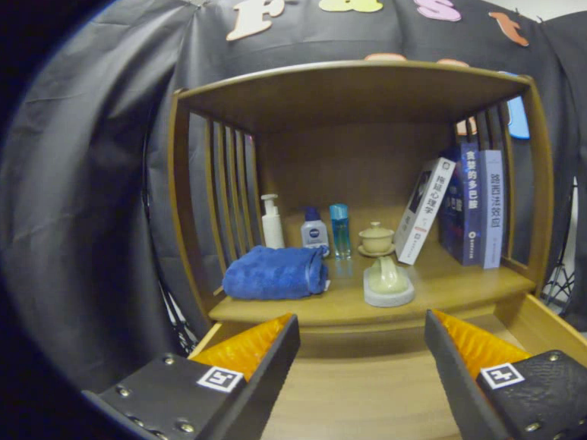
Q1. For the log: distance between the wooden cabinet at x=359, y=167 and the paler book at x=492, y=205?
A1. approximately 34.9 cm

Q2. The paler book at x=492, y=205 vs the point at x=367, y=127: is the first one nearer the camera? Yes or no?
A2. yes

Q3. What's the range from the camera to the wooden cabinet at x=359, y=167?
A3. approximately 60.5 cm

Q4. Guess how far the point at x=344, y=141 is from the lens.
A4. approximately 60.1 cm

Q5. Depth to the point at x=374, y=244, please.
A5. approximately 52.6 cm

